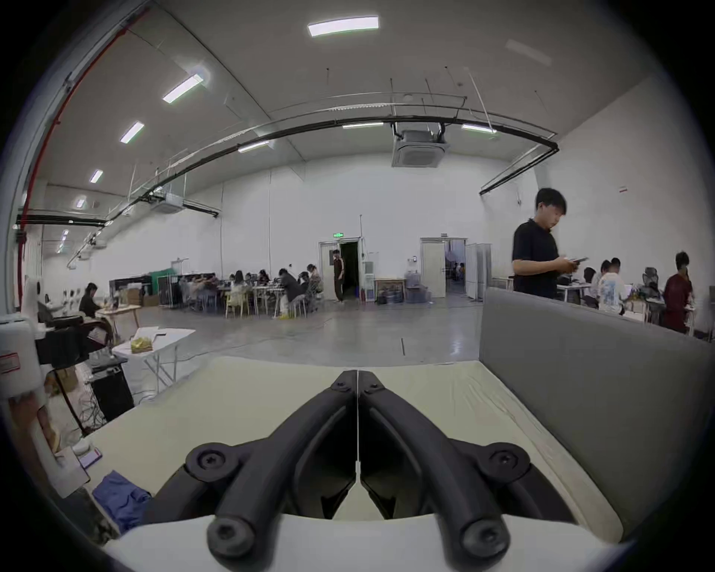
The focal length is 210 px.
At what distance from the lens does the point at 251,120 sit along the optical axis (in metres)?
4.00

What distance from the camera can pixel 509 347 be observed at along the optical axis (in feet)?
2.97

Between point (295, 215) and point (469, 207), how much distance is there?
6.63 m

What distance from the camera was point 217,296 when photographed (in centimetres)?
538.1

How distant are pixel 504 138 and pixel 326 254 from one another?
25.612 ft

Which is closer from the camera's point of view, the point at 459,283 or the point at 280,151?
the point at 280,151

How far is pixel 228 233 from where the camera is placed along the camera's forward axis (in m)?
7.90

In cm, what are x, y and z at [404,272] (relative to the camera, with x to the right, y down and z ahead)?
(169.3, -51.0, 742.4)

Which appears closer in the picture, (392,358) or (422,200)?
(392,358)

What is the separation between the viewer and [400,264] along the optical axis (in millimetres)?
7421

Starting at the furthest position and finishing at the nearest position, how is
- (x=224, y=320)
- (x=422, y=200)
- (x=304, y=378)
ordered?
(x=422, y=200)
(x=224, y=320)
(x=304, y=378)

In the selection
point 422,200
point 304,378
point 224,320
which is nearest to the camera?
point 304,378

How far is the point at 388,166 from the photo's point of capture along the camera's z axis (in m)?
7.13

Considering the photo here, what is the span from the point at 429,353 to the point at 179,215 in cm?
1221.8

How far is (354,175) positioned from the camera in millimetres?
7286

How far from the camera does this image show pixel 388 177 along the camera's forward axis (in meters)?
7.17

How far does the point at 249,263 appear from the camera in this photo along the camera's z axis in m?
7.92

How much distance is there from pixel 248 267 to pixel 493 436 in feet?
29.58

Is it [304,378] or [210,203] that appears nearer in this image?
[304,378]

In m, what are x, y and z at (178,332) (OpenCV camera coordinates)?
(-1.414, 0.363, 1.256)

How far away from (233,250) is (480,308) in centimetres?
931.7

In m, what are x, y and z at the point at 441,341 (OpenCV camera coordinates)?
(1.325, 0.877, 3.125)

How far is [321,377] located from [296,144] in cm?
759.7
